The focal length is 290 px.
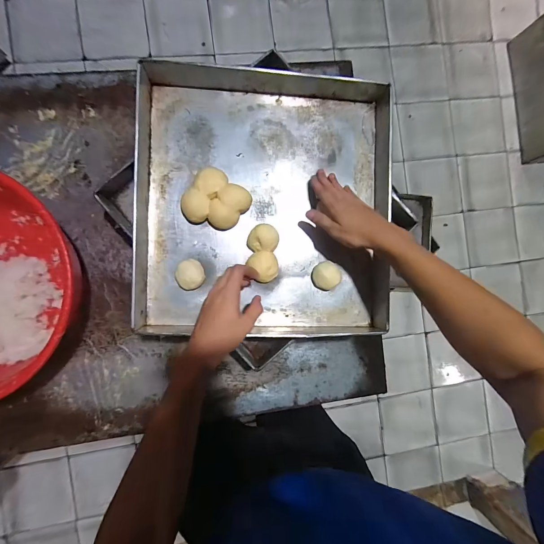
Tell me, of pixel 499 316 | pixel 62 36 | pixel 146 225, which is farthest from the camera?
pixel 62 36

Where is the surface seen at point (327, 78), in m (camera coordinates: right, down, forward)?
(0.106, -0.366, 0.544)

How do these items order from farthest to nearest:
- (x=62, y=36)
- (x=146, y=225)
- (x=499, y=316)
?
(x=62, y=36) → (x=146, y=225) → (x=499, y=316)

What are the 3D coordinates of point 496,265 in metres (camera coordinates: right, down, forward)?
(1.357, -0.037, 1.736)

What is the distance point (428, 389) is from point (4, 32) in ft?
9.36

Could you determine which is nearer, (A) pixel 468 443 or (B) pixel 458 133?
(A) pixel 468 443

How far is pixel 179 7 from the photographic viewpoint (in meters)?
1.51

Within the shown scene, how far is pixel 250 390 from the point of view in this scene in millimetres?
673

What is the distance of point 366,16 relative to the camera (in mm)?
1628

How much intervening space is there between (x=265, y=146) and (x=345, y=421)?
57.91 inches

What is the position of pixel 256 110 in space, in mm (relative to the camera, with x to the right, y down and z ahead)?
(-30, -318, 566)

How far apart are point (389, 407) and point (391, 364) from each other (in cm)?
27.1

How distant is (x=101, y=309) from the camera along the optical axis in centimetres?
64.7

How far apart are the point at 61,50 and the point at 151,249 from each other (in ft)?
5.40

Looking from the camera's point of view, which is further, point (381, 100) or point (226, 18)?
point (226, 18)

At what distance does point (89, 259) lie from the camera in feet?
2.08

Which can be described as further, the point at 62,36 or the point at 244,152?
the point at 62,36

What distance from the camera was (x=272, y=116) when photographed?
568mm

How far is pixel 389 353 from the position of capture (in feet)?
5.73

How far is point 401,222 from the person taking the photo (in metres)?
0.61

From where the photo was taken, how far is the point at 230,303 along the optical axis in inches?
16.10

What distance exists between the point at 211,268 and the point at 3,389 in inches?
15.35

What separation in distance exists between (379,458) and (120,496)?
5.317ft
